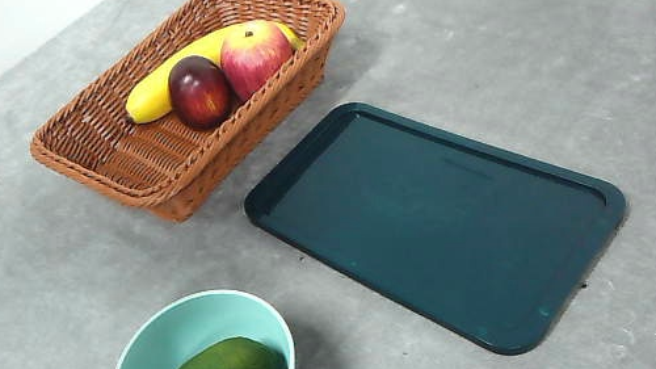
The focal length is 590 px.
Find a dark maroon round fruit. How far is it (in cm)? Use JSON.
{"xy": [200, 91], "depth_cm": 55.6}
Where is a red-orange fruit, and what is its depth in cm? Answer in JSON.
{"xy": [257, 54], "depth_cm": 54.8}
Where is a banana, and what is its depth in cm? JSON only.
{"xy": [160, 82], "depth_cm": 59.2}
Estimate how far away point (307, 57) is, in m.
0.537
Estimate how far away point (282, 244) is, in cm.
49.0
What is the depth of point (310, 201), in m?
0.508
